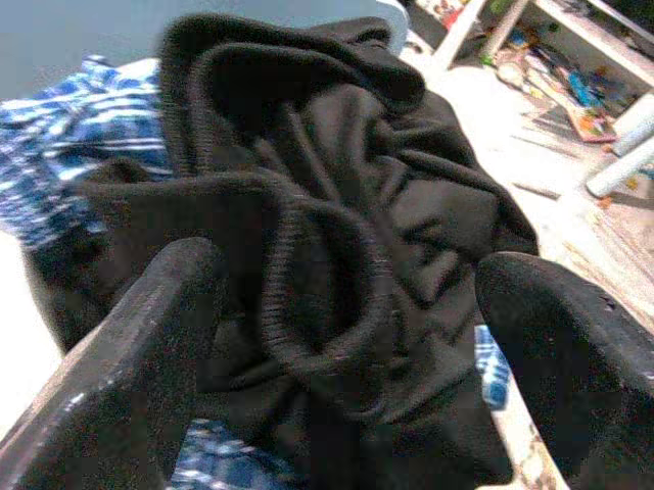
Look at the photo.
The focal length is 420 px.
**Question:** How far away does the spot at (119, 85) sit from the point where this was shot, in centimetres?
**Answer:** 21.6 centimetres.

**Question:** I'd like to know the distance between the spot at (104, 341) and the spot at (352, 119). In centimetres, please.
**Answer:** 16.1 centimetres.

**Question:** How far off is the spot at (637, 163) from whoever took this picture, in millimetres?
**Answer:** 1410 millimetres.

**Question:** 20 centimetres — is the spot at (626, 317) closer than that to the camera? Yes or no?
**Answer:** Yes.

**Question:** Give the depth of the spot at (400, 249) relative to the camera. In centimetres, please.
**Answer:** 18.6 centimetres.

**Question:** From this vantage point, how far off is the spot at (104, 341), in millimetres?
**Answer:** 61 millimetres.

